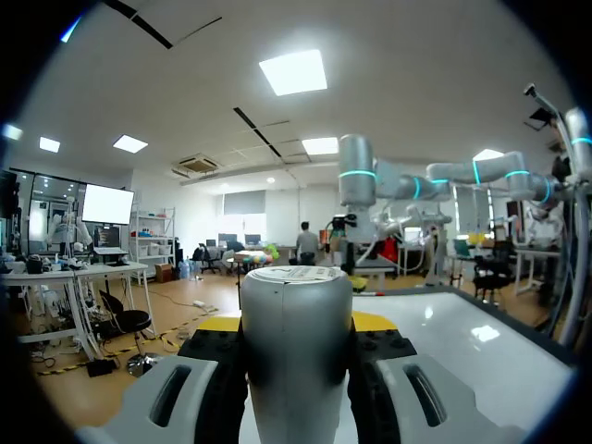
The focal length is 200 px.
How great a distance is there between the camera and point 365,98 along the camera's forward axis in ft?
6.255

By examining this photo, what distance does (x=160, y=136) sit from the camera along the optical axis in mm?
2298

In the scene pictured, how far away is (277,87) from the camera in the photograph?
1.673 m

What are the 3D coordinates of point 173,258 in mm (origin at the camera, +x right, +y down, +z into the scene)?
(-3135, 730, 4057)

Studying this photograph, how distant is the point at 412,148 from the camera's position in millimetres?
3044

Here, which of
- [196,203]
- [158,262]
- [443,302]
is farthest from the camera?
[196,203]

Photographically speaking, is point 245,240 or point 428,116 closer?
point 428,116

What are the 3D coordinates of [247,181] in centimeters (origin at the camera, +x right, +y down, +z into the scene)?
(-139.9, -124.0, 491.6)

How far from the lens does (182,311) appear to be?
2.152 metres

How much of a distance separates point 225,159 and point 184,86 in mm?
2247

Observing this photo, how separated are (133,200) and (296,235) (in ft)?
13.839

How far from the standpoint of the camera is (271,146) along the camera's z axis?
3.278 metres

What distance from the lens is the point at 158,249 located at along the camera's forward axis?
363.4cm

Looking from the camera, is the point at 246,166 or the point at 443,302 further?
the point at 246,166

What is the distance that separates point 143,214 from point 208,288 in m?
2.264

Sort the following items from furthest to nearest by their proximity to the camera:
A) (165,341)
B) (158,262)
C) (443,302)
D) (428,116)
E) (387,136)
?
(158,262)
(387,136)
(428,116)
(165,341)
(443,302)

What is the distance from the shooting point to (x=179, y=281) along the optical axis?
11.995 feet

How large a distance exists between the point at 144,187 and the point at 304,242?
13.579ft

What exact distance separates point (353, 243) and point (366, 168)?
0.648 feet

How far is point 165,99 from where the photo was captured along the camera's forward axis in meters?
1.522

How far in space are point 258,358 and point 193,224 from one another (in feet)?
19.261

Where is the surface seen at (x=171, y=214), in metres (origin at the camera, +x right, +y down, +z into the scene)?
(-3.414, -0.392, 4.365)
